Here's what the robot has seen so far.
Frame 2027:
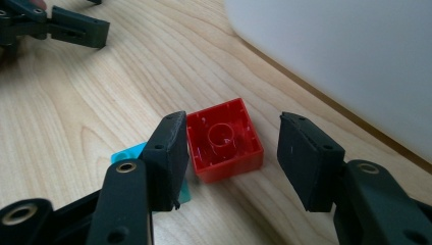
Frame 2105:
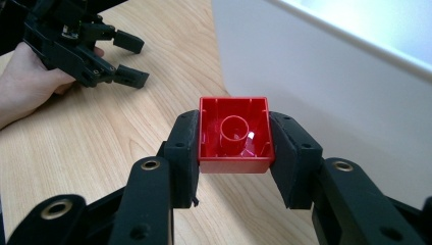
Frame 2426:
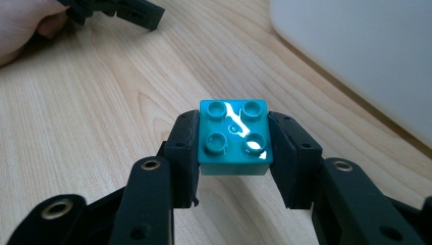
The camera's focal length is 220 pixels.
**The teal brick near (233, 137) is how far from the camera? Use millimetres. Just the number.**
98

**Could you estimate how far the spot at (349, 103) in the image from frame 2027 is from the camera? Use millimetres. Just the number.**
108

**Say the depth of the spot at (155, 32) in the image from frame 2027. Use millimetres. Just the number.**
193

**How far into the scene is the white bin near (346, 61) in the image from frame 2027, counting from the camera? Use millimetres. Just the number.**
94

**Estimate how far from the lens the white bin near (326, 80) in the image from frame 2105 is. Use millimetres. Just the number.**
118

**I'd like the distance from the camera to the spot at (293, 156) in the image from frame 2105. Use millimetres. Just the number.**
76

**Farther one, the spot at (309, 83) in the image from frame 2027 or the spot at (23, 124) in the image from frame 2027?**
spot at (23, 124) in the image from frame 2027

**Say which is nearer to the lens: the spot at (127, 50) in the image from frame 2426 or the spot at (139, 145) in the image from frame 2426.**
spot at (139, 145) in the image from frame 2426

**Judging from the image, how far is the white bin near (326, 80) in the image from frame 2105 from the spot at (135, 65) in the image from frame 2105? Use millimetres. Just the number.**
287

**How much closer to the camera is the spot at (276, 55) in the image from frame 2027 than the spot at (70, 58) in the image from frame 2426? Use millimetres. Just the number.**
89

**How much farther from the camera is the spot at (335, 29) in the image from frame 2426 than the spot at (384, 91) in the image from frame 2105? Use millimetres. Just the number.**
42

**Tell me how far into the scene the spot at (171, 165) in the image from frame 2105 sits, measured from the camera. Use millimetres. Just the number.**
76

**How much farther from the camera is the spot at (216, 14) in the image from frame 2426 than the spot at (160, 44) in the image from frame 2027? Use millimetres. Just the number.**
44

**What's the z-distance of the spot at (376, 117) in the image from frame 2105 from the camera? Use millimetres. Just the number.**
105

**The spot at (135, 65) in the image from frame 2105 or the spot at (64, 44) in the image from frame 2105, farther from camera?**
spot at (135, 65) in the image from frame 2105

